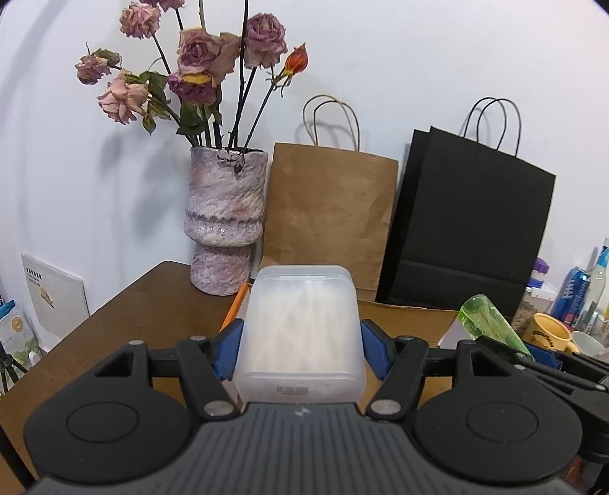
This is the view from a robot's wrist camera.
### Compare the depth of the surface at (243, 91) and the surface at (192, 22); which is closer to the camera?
Of the surface at (243, 91) and the surface at (192, 22), the one in front from the camera's view is the surface at (243, 91).

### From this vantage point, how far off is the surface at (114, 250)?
Measured from the camera, the surface at (114, 250) is 59.6 cm away.

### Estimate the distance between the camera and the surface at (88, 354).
From the viewpoint of this photo, the surface at (88, 354) is 26.2 cm away.

